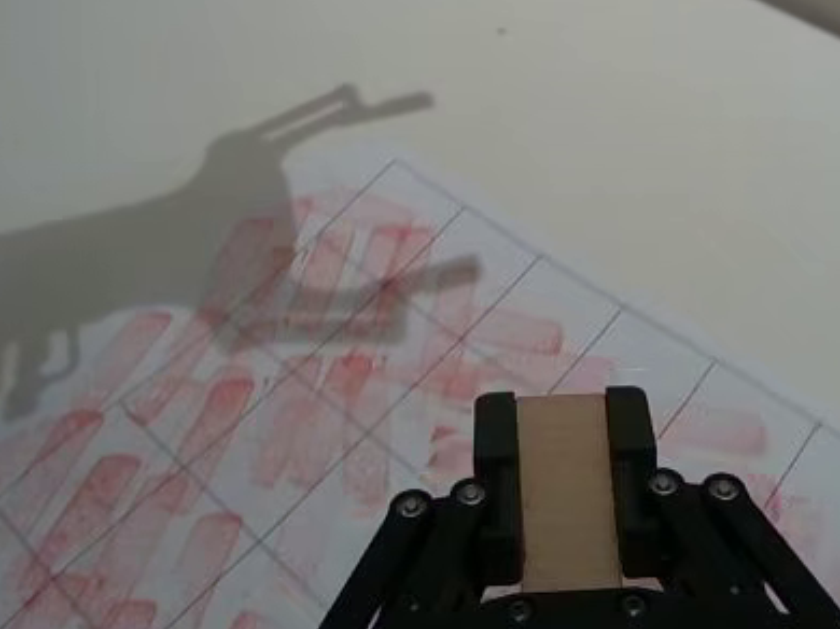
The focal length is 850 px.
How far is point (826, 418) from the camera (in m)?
0.232
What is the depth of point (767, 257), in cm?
26.7
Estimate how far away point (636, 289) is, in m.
0.263
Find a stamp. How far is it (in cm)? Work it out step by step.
Pixel: (563, 490)
Endpoints: (519, 494), (612, 490)
Size in the image = √((612 - 519)² + (494 - 490)²) = 93 px
Actual size ≈ 1.6 cm
Depth = focal length × actual size / size in the image = 850 × 1.6 / 93 = 14.6 cm
